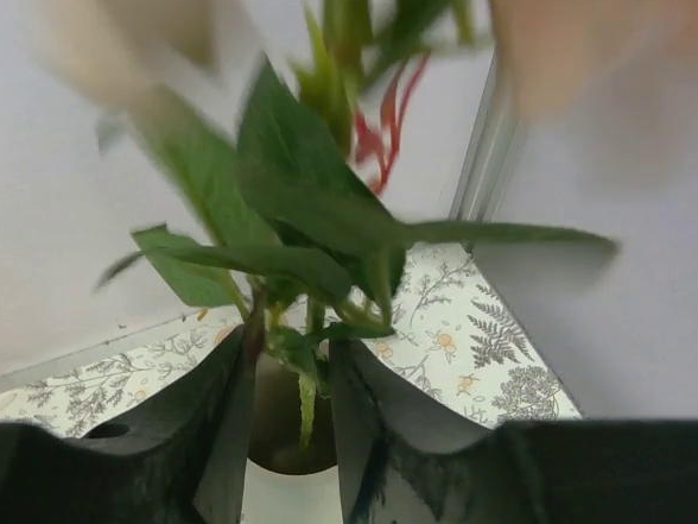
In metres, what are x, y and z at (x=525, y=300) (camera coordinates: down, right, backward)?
(0.037, 0.167, -0.513)

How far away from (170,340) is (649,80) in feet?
1.379

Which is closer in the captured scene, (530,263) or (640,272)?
(640,272)

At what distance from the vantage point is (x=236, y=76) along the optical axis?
0.325m

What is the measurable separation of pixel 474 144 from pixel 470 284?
136 mm

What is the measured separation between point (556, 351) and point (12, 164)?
46.3 cm

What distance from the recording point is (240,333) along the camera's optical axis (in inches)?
5.20

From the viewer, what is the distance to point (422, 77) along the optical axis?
392mm

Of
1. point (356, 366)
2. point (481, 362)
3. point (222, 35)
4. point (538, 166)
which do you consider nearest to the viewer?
point (356, 366)

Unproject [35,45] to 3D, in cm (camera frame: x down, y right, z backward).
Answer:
(-11.7, -16.9, -26.0)

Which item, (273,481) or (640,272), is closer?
(273,481)

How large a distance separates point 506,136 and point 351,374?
396 mm

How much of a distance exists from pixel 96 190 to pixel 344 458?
308 mm

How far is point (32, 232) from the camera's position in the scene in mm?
347

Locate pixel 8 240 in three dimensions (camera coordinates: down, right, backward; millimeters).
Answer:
(-16, -245, -344)

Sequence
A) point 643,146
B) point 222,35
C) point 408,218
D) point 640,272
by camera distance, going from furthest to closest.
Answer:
1. point 408,218
2. point 640,272
3. point 643,146
4. point 222,35

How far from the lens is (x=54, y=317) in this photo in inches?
16.57

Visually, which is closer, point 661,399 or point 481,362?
point 661,399

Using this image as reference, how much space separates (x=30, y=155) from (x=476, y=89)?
13.15 inches

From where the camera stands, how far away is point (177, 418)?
0.253ft

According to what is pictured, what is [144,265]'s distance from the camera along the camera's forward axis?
0.422 m

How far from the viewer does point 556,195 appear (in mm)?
430

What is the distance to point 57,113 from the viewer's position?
29.3 cm
